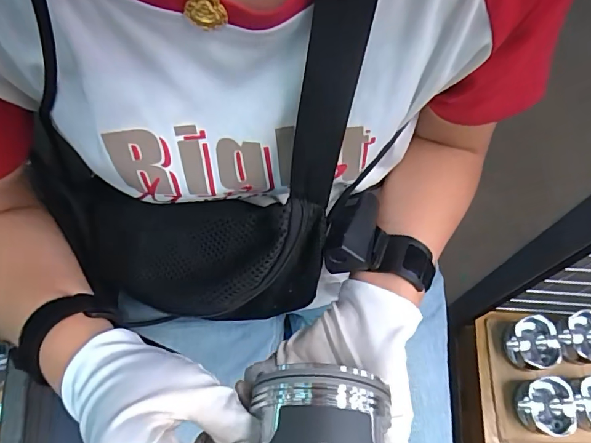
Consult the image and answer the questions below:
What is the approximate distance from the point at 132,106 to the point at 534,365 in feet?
2.388

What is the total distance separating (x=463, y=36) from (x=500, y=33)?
1.8cm

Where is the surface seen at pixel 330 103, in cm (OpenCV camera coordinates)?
(2.0, -6.5, 23.9)

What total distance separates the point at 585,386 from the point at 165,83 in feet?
2.523

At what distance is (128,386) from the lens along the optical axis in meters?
0.249

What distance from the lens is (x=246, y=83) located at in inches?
9.70

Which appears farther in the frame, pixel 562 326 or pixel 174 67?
pixel 562 326

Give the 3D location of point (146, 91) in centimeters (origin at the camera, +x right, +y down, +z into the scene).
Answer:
(-8.3, -7.3, 24.9)

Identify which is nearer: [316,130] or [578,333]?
[316,130]

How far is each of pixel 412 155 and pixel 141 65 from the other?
237 millimetres

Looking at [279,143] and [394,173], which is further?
[394,173]

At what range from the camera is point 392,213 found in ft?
1.247

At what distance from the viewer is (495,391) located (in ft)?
2.343

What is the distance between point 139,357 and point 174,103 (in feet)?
0.501

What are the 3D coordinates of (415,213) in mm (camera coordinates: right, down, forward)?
(106, -7, 374)

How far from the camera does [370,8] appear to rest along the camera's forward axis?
20.7 cm

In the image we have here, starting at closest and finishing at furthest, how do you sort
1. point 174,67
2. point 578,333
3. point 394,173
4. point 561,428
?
point 174,67, point 394,173, point 561,428, point 578,333

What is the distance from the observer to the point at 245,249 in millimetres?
303

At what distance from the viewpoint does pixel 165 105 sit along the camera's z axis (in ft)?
0.844

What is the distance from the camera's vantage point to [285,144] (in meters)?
0.269

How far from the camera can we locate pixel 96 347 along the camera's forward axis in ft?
0.897

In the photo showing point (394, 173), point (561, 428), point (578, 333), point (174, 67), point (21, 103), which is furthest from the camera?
point (578, 333)
